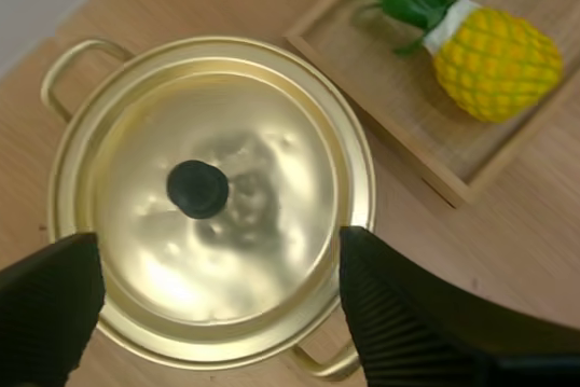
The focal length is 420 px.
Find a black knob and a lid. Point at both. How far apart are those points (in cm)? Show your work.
Black knob: at (195, 184), depth ~ 18.6 cm
Lid: at (210, 114), depth ~ 22.1 cm
Difference in the image plane ~ 3.5 cm
Depth difference = 22.1 - 18.6 = 3.5 cm
Straight-line distance = sqrt(difference in the image plane**2 + depth difference**2) = sqrt(3.5**2 + 3.5**2) = 4.9 cm
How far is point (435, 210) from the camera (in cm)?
27.3
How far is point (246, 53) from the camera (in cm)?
22.3
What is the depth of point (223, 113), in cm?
22.1
